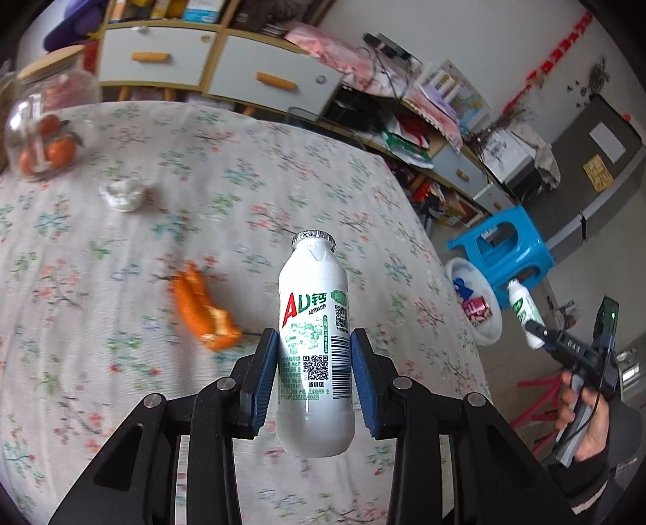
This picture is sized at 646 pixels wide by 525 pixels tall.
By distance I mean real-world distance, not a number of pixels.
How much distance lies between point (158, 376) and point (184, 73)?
2.607 ft

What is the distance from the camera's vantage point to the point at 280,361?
0.346 ft

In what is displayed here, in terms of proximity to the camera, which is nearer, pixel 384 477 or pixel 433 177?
pixel 384 477

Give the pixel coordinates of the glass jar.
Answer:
(45, 119)

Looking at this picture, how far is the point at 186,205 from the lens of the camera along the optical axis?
0.210 m

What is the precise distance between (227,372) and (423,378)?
20.4 cm

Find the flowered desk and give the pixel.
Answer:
(99, 364)

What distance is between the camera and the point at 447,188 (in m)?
1.217

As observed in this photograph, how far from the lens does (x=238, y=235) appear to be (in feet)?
0.740

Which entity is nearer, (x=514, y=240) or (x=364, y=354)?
(x=364, y=354)

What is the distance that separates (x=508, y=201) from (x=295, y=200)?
1662mm

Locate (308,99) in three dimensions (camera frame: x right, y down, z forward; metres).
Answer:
(-0.044, -0.522, 0.681)

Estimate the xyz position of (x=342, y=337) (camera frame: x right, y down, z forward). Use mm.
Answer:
(9, 33, 107)

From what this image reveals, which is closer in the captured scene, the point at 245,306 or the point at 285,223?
the point at 245,306

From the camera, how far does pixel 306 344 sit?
10.2 centimetres

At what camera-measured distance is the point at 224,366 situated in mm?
159

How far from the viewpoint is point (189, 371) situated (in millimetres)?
143

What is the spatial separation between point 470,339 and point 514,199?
155.4cm

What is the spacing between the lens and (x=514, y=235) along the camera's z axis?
1.110 m
